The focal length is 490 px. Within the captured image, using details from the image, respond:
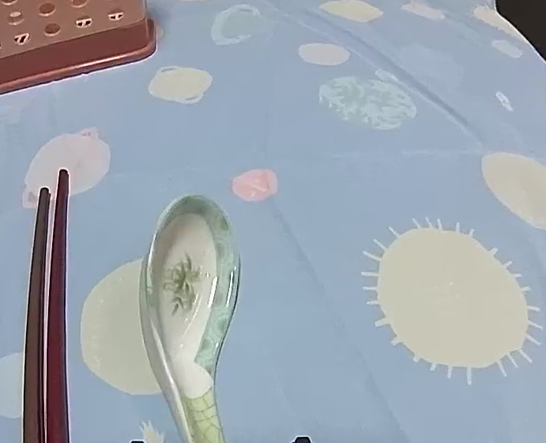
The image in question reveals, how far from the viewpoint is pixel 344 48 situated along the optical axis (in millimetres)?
295

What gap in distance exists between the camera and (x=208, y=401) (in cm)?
13.7

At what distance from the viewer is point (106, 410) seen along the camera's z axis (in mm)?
135

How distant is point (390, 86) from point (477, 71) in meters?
0.08

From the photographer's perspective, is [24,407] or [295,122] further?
[295,122]

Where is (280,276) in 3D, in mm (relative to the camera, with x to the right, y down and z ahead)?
(3, 19, 171)

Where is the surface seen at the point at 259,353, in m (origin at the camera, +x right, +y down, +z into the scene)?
(-0.004, 0.041, 0.150)

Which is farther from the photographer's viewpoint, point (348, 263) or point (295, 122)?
point (295, 122)

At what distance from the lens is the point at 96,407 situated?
0.14 m

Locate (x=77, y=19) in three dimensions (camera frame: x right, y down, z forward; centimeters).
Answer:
(-10.9, -12.5, 25.7)

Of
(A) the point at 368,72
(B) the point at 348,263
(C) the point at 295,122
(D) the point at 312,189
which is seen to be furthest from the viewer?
(A) the point at 368,72

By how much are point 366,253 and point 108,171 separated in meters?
0.12

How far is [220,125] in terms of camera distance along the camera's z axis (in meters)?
0.23

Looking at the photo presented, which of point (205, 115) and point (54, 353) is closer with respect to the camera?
point (54, 353)

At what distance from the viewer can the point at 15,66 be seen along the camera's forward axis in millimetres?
262

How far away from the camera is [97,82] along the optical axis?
0.27 m

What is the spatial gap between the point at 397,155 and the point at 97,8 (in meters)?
0.19

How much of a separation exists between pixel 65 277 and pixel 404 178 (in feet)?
0.48

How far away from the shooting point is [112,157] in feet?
0.71

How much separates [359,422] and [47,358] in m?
0.10

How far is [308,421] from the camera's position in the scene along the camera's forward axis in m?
0.14

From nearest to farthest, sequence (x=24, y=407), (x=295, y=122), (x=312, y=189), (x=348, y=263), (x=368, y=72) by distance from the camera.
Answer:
(x=24, y=407)
(x=348, y=263)
(x=312, y=189)
(x=295, y=122)
(x=368, y=72)

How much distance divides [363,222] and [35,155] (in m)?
0.15
